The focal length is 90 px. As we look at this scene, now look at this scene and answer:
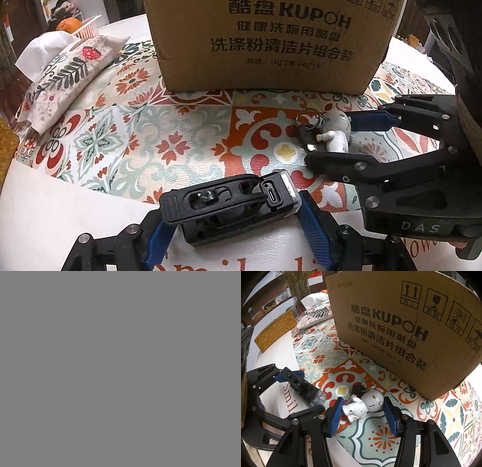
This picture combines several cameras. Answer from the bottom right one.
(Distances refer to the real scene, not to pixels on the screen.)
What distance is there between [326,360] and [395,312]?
5.74 inches

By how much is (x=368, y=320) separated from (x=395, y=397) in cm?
11.1

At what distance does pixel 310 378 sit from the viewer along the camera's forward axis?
0.150 metres

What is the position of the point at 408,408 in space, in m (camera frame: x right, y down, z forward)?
(0.067, 0.055, 0.110)

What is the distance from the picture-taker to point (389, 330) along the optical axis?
0.315 ft

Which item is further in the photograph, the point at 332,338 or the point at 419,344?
the point at 332,338

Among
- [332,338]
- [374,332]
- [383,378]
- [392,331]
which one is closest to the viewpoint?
[392,331]

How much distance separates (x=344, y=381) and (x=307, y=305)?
340mm

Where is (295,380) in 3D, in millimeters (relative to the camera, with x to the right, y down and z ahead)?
(-88, 14, 101)

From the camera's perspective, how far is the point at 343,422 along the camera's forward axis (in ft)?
0.346

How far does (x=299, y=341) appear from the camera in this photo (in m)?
0.236

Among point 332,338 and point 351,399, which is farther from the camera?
point 332,338

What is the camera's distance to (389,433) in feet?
0.305

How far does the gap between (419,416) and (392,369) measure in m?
0.084

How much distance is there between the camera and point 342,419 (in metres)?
0.108

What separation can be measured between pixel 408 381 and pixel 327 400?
0.406 feet

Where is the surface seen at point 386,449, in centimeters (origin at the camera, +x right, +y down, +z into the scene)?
(3.1, 9.9, 8.0)

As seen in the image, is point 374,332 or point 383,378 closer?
point 374,332

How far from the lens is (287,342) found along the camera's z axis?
254mm

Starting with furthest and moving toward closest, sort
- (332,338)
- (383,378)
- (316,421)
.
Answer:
(332,338), (383,378), (316,421)

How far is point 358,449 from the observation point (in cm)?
8.3

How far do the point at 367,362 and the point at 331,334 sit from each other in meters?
0.141

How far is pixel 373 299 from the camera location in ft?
0.265
